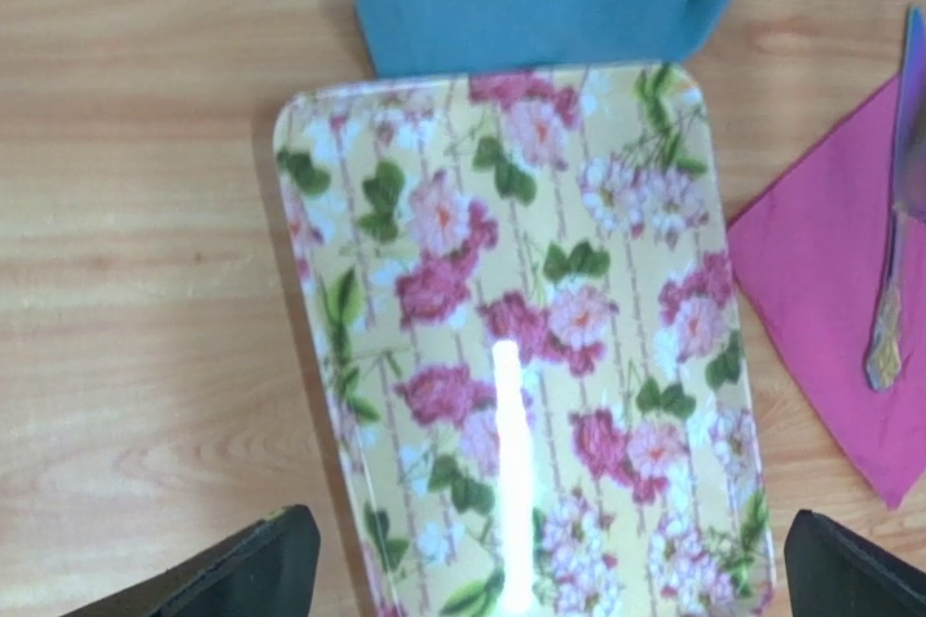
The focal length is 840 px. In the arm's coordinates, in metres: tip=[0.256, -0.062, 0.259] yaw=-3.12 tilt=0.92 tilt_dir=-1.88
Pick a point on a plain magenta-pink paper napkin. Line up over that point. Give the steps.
Plain magenta-pink paper napkin: at (810, 233)
Where the gripper would land: (347, 454)
Gap right in the picture ≈ 0.259 m
Gap up in the picture ≈ 0.120 m
Picture right, in the arm's axes = (cos(yaw), sin(yaw)) = (cos(-3.12), sin(-3.12)) = (-1.000, -0.022)
Picture up, in the arm's axes = (-sin(yaw), cos(yaw)) = (0.022, -1.000)
Move = gap right * picture right + gap up * picture up = 0.259 * (-1.000, -0.022) + 0.120 * (0.022, -1.000) = (-0.256, -0.126) m
Target = tip + move = (0.256, -0.062) + (-0.256, -0.126) = (0.000, -0.188) m
Length of the move = sqrt((-0.256)^2 + (-0.126)^2) = 0.285 m
Lined up before moving (within 0.02 m)? 0.285 >= 0.02, so no
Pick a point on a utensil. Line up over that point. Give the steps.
Utensil: at (885, 360)
Where the gripper would land: (347, 454)
Gap right in the picture ≈ 0.318 m
Gap up in the picture ≈ 0.050 m
Picture right, in the arm's axes = (cos(yaw), sin(yaw)) = (cos(-3.12), sin(-3.12)) = (-1.000, -0.022)
Picture up, in the arm's axes = (-sin(yaw), cos(yaw)) = (0.022, -1.000)
Move = gap right * picture right + gap up * picture up = 0.318 * (-1.000, -0.022) + 0.050 * (0.022, -1.000) = (-0.317, -0.057) m
Target = tip + move = (0.256, -0.062) + (-0.317, -0.057) = (-0.061, -0.119) m
Length of the move = sqrt((-0.317)^2 + (-0.057)^2) = 0.322 m
Lined up before moving (within 0.02 m)? 0.322 >= 0.02, so no
